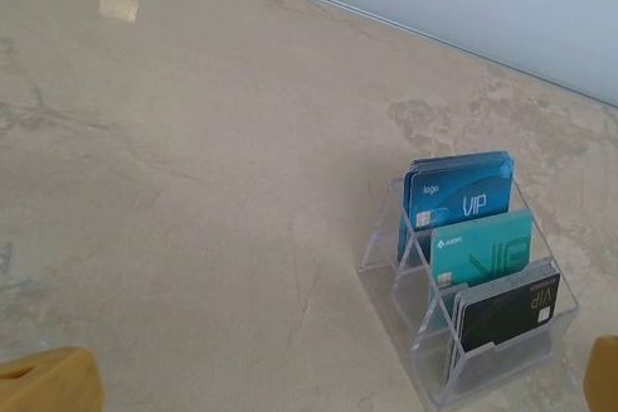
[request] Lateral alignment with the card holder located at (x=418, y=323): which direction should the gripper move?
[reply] right
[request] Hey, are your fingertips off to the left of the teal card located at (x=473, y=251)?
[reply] yes
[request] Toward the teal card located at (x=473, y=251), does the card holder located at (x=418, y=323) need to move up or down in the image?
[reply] up
